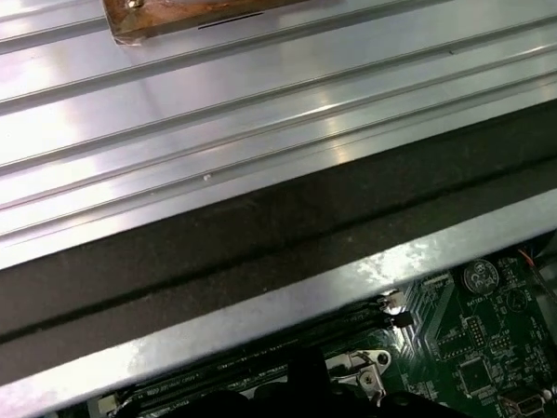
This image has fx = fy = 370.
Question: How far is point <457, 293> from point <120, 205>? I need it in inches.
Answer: roughly 7.9 inches

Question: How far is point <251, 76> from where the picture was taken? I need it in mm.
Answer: roughly 240 millimeters

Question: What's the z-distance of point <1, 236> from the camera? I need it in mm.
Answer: roughly 210 millimeters

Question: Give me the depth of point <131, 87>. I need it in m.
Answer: roughly 0.232 meters

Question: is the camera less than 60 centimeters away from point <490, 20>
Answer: yes

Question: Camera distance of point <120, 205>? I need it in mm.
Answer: roughly 220 millimeters

